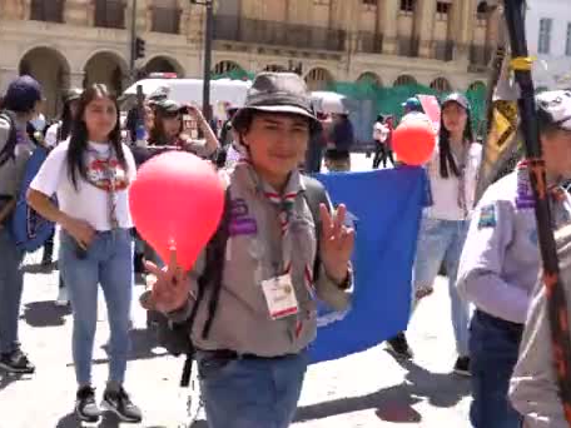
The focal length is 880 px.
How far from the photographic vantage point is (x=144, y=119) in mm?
9346

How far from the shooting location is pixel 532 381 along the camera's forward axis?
80.6 inches

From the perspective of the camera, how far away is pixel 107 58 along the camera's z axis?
39.1 m

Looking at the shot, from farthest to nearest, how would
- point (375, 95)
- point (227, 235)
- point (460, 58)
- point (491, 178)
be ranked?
point (460, 58) > point (375, 95) > point (491, 178) > point (227, 235)

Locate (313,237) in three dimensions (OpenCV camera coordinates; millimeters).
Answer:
(93, 77, 2903)

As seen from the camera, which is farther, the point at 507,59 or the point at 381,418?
the point at 381,418

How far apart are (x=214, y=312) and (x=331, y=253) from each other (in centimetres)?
42

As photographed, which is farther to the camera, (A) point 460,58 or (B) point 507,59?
(A) point 460,58

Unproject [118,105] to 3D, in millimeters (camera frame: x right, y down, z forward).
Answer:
(-943, -611, 4925)

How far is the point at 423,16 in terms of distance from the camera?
46.3 meters

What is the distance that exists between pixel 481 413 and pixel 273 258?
3.63ft

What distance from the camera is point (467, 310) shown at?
5.96m

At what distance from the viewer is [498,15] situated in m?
2.29

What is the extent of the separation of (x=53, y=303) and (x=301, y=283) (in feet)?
18.1

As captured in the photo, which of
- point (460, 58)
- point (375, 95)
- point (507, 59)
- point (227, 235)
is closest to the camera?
point (507, 59)

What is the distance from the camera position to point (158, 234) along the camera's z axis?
2526 mm

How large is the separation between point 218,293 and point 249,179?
377 mm

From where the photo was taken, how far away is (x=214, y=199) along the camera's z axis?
2.57m

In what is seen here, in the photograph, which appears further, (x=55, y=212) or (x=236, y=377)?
(x=55, y=212)

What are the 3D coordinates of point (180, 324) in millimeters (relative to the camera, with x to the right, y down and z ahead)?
(-340, 360, 2840)

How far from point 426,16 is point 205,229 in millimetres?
45793

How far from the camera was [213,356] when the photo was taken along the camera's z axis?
285 cm

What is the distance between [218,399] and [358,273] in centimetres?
289
